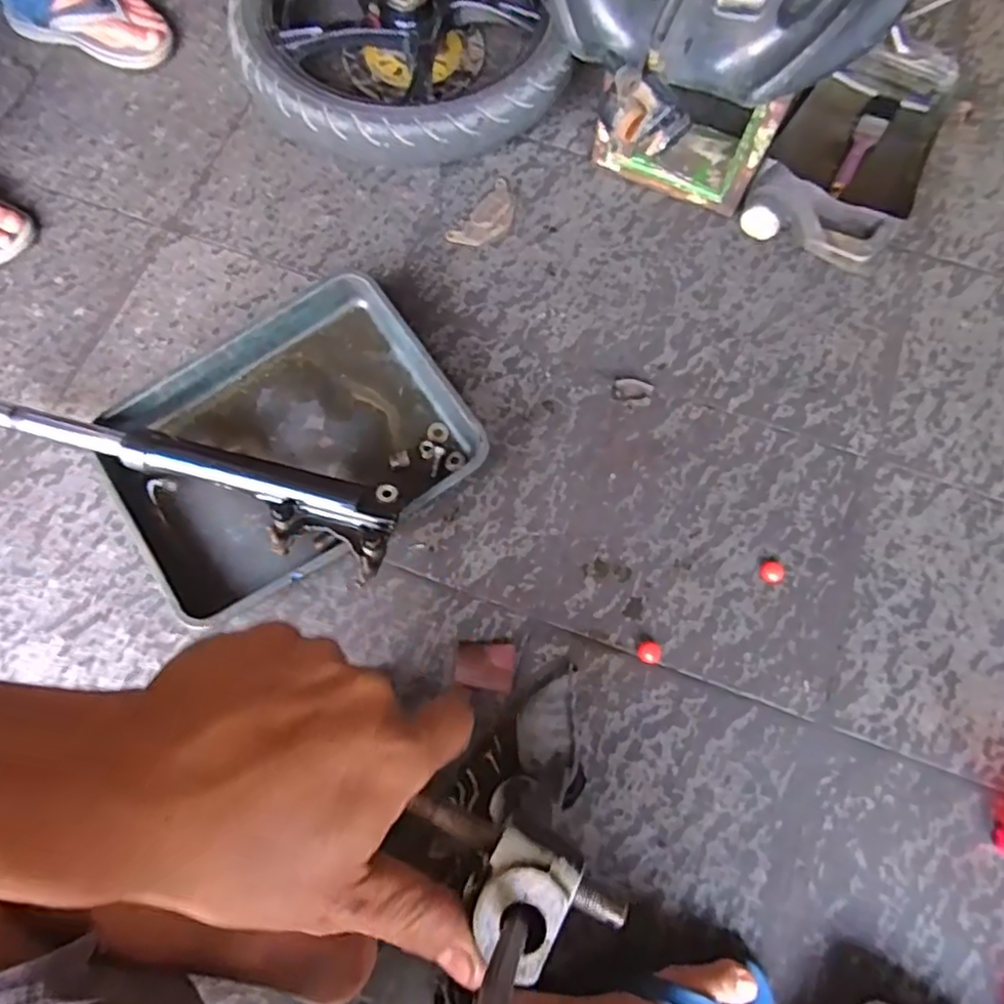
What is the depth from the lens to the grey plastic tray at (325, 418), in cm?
69.5
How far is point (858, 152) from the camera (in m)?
0.837
